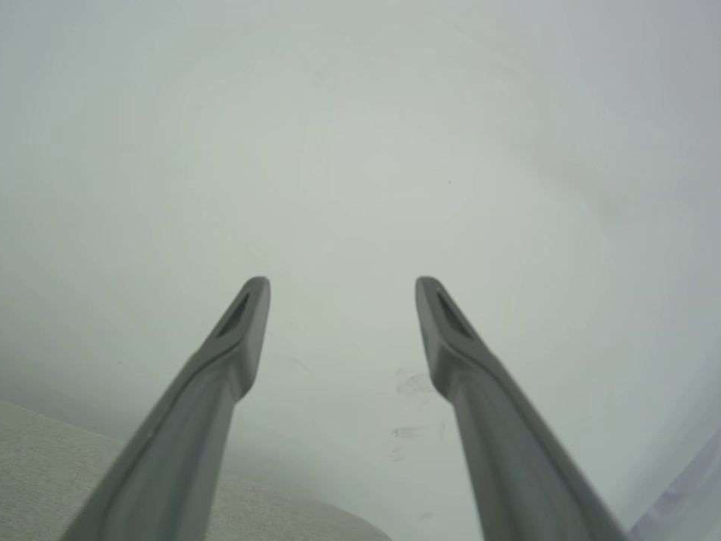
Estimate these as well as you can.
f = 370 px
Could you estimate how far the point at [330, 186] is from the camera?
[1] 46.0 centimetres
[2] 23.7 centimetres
1
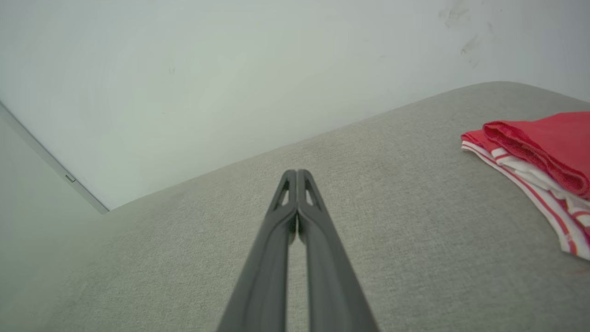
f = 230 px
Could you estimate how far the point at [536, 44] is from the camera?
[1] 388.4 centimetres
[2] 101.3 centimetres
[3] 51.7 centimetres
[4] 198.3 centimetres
3
